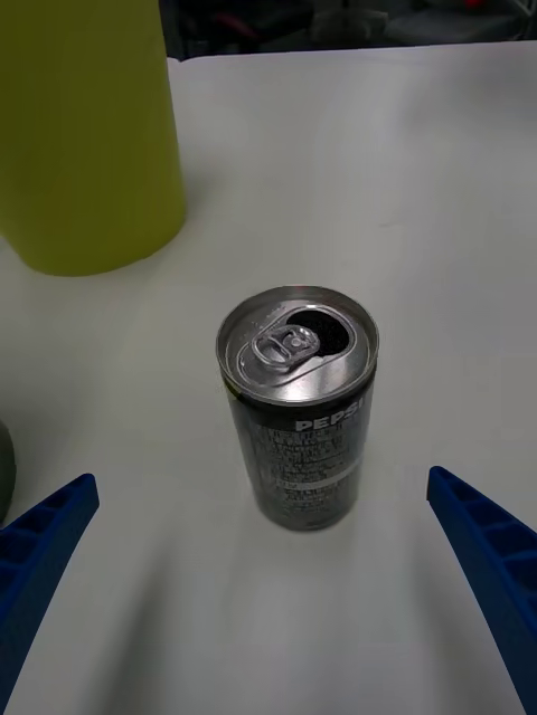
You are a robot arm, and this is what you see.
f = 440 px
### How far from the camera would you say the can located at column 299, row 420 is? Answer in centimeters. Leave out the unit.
13.2

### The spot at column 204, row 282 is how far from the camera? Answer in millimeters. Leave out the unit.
332

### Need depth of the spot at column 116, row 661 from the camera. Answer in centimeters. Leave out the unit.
17.6

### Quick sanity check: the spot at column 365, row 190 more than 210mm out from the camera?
Yes.

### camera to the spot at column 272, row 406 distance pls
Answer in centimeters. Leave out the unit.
13.0

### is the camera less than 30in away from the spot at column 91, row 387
Yes.

